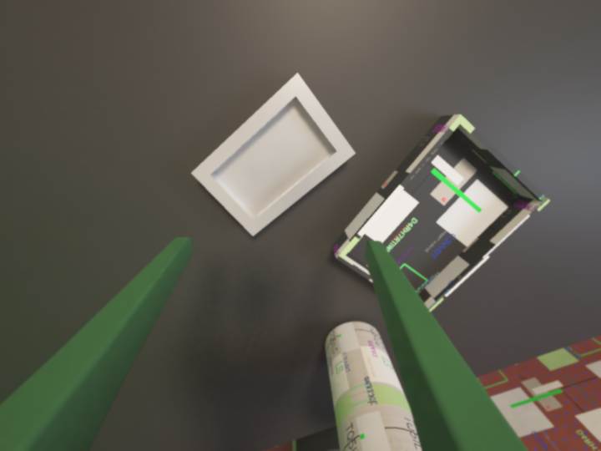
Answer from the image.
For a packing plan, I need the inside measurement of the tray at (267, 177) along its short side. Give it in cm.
4
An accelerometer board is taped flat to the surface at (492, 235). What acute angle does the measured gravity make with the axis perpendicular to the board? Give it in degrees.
90
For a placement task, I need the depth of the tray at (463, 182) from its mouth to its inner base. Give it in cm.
2
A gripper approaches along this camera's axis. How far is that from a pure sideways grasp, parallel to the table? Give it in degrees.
69
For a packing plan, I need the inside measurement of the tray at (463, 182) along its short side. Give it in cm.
9
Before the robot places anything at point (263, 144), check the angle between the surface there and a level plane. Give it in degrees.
0
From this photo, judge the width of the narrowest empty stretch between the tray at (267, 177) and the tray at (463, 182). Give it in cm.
4
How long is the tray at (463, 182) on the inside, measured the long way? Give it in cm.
12
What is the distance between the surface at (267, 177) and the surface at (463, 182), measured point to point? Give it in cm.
15
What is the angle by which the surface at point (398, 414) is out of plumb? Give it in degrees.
0
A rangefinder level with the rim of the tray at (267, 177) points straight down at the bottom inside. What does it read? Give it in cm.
1
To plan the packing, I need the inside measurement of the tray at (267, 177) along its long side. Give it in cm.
8
